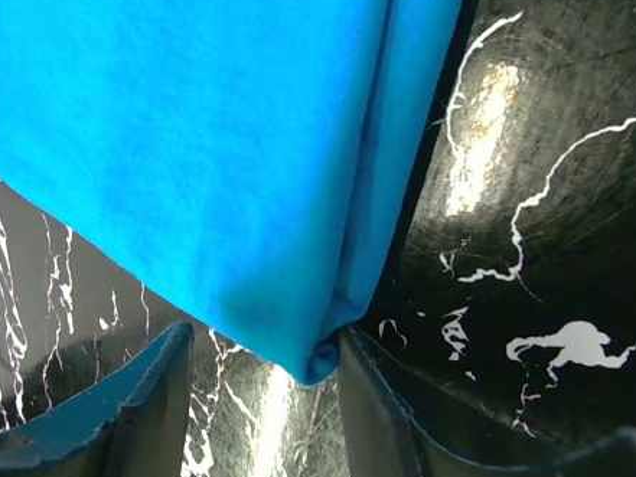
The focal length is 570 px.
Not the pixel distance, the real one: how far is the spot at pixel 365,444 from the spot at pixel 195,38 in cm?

10.1 cm

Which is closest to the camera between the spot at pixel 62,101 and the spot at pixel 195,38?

the spot at pixel 195,38

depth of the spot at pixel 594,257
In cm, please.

10.9 cm

